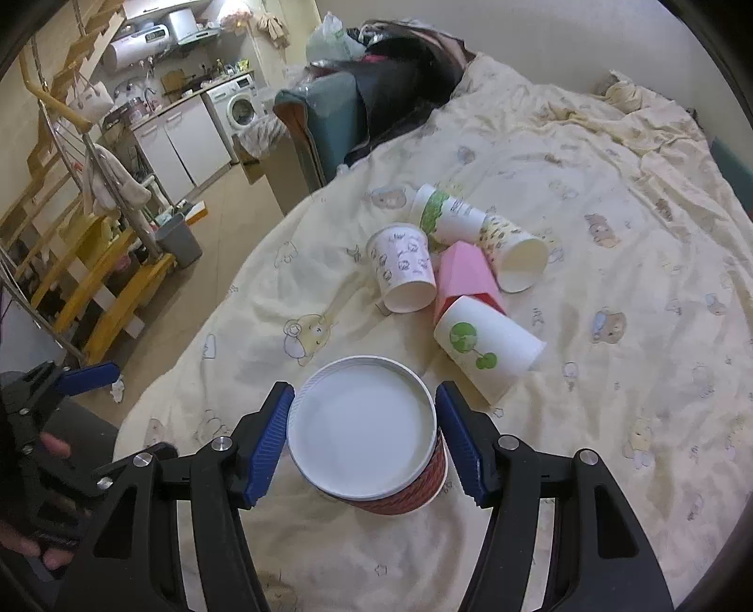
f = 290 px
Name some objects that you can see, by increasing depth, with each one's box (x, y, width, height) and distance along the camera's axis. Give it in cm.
- white paper cup: [287, 355, 159, 159]; 10.2 cm
- white paper cup: [434, 296, 112, 108]; 20.2 cm
- pink paper cup: [433, 242, 72, 83]; 26.1 cm
- white paper cup: [477, 215, 72, 78]; 26.6 cm
- white paper cup: [366, 223, 71, 90]; 27.5 cm
- white paper cup: [409, 185, 77, 61]; 30.8 cm
- white plastic bag: [238, 114, 50, 46]; 67.6 cm
- gray trash bin: [155, 213, 47, 55]; 121.5 cm
- white kitchen cabinet: [134, 116, 60, 88]; 149.3 cm
- white kitchen cabinet: [162, 96, 69, 90]; 175.0 cm
- white washing machine: [202, 75, 54, 88]; 189.1 cm

